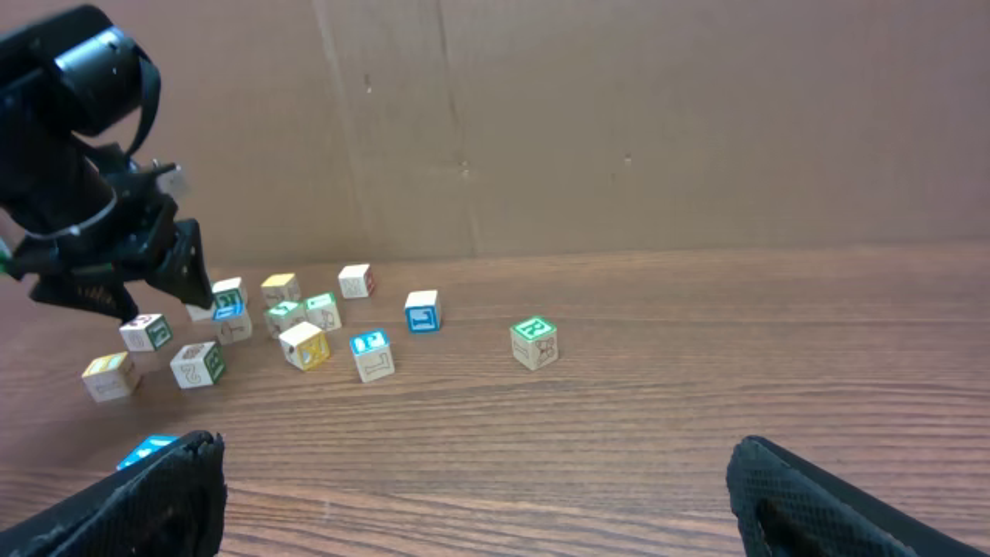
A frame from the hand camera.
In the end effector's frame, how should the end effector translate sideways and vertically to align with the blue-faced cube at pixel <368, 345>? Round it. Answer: 11 centimetres to the left; 16 centimetres down
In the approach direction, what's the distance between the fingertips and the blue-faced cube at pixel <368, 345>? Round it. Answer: 30 centimetres
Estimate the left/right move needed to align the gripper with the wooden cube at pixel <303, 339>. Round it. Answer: 17 centimetres to the left
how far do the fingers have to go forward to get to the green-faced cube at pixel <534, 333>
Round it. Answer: 29 centimetres
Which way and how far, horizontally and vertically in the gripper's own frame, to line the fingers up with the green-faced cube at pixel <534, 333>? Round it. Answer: 3 centimetres to the right; 14 centimetres down
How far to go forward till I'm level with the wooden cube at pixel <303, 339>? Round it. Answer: 32 centimetres
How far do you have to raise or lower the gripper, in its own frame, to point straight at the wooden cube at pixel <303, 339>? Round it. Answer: 17 centimetres down
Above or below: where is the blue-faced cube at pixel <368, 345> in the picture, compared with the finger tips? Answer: above
